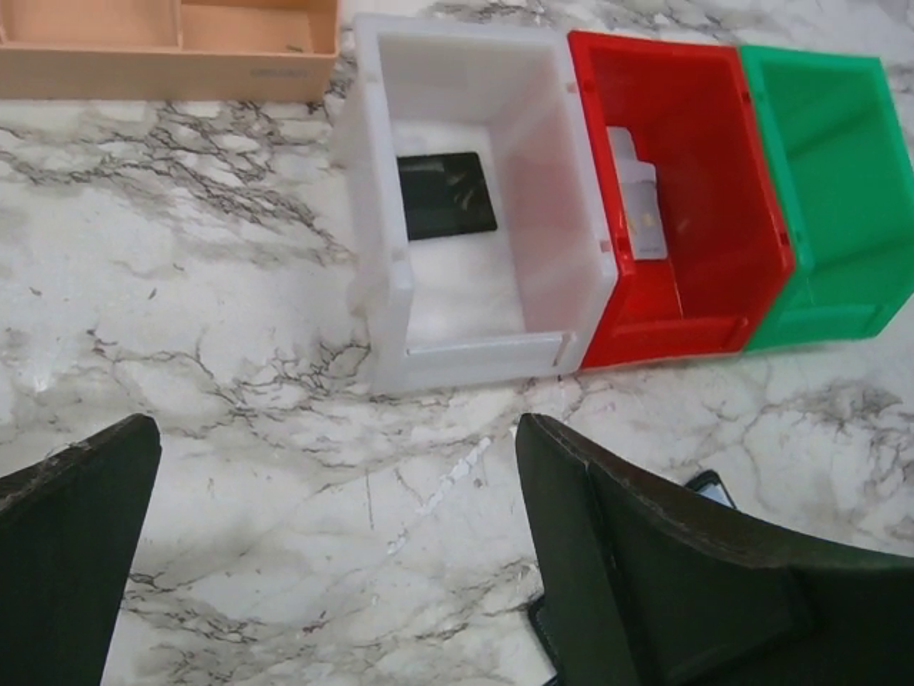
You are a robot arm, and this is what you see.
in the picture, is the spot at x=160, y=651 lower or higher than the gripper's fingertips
The spot at x=160, y=651 is lower in the picture.
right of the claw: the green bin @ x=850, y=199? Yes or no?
Yes.
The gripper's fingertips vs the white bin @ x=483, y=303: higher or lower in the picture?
The gripper's fingertips are lower in the picture.
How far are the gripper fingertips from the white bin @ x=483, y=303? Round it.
I'd put it at 24 centimeters.
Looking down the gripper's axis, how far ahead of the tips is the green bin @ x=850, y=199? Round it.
Roughly 26 centimeters.
